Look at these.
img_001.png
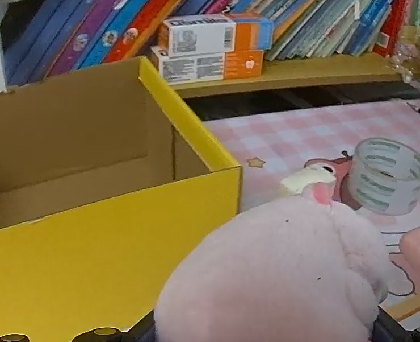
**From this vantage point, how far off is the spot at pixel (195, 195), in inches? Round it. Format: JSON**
{"estimate_in": 10}

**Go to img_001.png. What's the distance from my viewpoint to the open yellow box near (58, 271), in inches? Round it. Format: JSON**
{"estimate_in": 9}

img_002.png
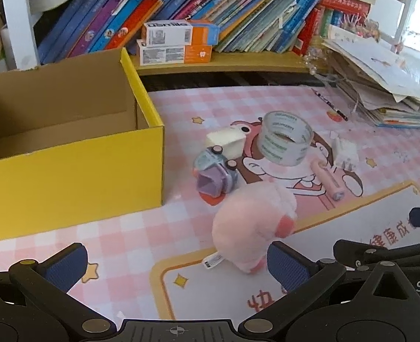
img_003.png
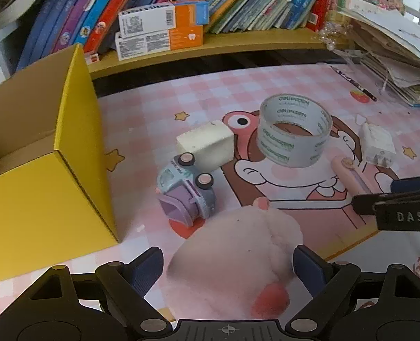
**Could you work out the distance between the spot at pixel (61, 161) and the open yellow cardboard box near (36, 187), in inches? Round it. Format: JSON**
{"estimate_in": 1}

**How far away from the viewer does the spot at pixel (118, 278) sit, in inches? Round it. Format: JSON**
{"estimate_in": 3}

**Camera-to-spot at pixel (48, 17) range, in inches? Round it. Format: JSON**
{"estimate_in": 13}

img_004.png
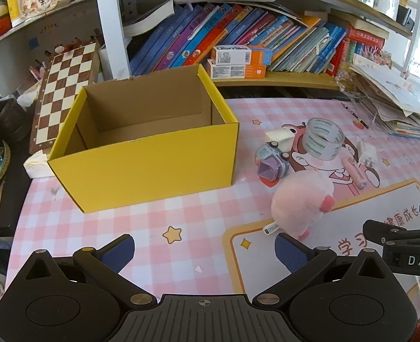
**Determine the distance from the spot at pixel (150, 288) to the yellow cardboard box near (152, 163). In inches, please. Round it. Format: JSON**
{"estimate_in": 6}

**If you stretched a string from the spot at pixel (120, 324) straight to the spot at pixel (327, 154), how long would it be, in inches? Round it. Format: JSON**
{"estimate_in": 16}

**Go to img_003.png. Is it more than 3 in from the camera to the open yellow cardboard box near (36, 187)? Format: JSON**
{"estimate": true}

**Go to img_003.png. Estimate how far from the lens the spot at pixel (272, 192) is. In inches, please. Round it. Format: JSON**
{"estimate_in": 10}

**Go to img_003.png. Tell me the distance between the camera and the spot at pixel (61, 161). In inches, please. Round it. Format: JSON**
{"estimate_in": 5}

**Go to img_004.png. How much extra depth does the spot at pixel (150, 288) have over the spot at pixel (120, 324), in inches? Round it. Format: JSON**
{"estimate_in": 7}

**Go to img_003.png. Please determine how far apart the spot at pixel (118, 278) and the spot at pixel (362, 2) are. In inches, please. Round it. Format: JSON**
{"estimate_in": 26}

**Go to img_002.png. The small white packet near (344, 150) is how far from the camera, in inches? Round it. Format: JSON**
{"estimate_in": 16}

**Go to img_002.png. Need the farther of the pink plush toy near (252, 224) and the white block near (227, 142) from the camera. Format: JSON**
{"estimate": "white block"}

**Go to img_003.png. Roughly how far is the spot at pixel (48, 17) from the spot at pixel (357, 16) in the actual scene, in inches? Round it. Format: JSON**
{"estimate_in": 20}

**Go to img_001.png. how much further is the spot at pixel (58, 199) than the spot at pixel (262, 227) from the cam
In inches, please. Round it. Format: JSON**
{"estimate_in": 11}

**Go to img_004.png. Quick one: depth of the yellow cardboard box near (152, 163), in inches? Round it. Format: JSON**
{"estimate_in": 10}

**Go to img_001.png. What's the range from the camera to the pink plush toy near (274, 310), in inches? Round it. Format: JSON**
{"estimate_in": 4}

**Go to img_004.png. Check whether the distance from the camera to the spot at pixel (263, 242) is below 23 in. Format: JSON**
{"estimate": true}

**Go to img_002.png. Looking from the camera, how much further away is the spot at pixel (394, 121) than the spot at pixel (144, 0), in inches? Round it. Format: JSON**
{"estimate_in": 4}

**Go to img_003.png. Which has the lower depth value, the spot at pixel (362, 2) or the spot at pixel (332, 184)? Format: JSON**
{"estimate": "spot at pixel (332, 184)"}

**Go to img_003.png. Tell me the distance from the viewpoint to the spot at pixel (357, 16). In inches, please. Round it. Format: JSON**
{"estimate_in": 13}

